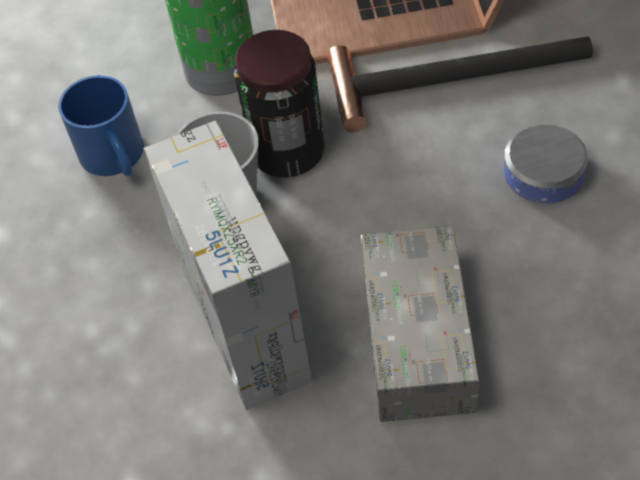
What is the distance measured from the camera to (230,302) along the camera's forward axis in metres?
0.89

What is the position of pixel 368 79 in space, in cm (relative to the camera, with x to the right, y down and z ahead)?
(5.4, -18.0, 123.8)

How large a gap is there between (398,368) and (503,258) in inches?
7.97

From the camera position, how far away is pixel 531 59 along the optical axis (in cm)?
124.3

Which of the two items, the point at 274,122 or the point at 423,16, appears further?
the point at 423,16

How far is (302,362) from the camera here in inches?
40.10

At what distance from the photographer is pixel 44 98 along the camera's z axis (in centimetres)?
129.5

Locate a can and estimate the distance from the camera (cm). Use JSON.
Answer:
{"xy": [545, 163], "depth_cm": 113.9}

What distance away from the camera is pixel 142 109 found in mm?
1273

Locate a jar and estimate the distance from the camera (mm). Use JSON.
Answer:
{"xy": [281, 101], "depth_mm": 1093}

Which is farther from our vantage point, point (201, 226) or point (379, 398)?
point (379, 398)

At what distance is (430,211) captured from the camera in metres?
1.16

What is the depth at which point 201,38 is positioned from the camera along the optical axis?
1201mm

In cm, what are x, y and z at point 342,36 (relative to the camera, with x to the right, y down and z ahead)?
(2.6, -23.9, 129.8)

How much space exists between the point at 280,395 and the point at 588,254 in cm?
34.1

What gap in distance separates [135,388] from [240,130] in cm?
28.4

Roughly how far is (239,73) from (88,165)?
22.7cm

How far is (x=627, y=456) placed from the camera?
0.99 meters
